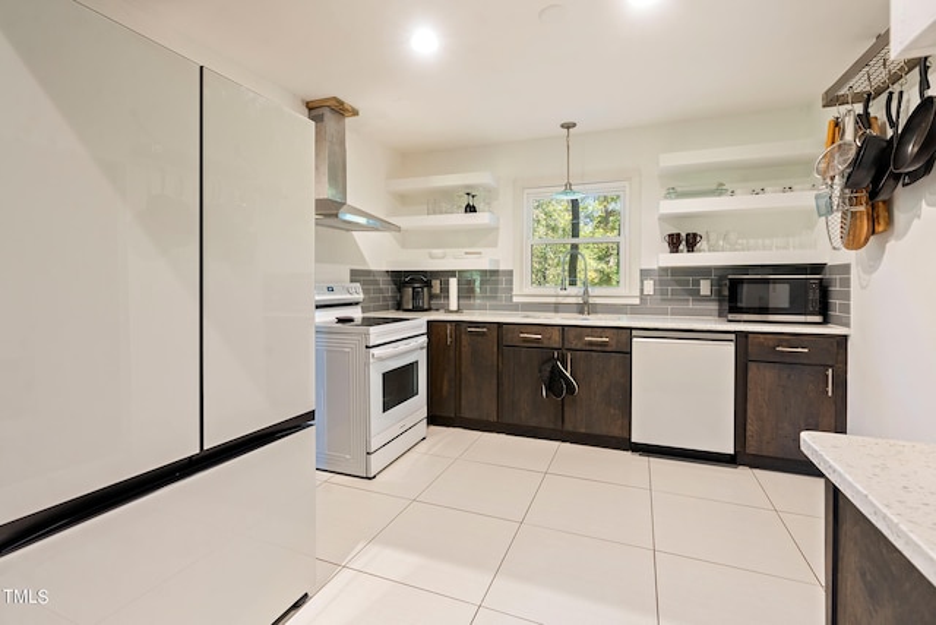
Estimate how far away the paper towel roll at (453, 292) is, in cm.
398.2
